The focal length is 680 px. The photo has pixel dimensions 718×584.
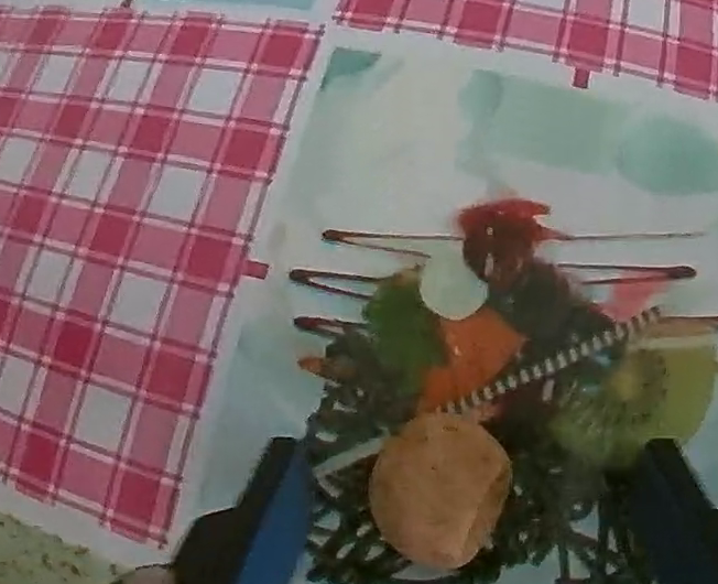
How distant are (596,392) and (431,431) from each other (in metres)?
0.037

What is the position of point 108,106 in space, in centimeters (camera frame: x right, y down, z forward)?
(-6.2, -4.4, 15.3)

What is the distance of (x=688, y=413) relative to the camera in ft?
0.383

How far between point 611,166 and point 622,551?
77mm

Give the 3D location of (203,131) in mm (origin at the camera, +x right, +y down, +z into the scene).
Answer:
(-36, -35, 147)

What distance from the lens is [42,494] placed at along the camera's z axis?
127 mm

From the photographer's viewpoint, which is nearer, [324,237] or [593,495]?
[593,495]

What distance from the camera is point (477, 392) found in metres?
0.124

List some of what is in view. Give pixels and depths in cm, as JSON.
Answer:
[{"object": "small tan fruit", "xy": [441, 506], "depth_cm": 10.1}]

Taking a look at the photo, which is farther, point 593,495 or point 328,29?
point 328,29

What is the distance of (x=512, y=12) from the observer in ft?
0.472

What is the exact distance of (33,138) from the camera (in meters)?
0.154

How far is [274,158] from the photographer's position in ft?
0.467

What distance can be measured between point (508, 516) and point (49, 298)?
0.350ft

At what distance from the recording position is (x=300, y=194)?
139mm

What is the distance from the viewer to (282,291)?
134mm

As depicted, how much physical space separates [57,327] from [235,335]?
0.042m
